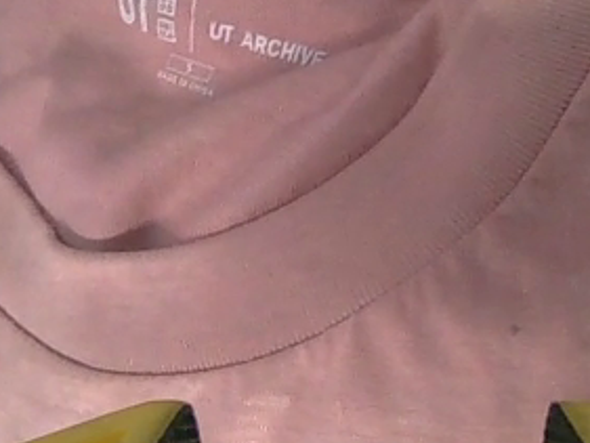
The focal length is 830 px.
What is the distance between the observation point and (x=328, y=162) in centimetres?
17.1

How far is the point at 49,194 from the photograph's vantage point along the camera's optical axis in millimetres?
196

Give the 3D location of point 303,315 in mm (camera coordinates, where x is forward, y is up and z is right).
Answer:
(165, -18, 2)

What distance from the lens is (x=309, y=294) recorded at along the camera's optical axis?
16.4 cm

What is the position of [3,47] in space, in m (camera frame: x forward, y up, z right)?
(0.208, 0.044, -0.072)

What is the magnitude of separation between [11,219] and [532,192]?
0.391 feet

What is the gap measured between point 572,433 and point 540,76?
81 millimetres

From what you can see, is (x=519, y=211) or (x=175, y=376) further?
(x=175, y=376)

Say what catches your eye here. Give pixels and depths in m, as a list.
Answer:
- printed label (211,38): 0.188 m
- collar (328,290): 0.163 m

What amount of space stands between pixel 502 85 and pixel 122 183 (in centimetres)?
8.9

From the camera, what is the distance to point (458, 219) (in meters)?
0.153

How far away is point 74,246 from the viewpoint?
193mm

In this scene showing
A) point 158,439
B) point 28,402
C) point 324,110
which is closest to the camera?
point 158,439

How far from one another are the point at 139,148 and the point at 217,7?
0.036 meters

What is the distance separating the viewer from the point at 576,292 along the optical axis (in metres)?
0.149

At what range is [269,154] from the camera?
0.177m

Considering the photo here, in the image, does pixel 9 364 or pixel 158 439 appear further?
pixel 9 364

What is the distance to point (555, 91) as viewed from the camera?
146 millimetres
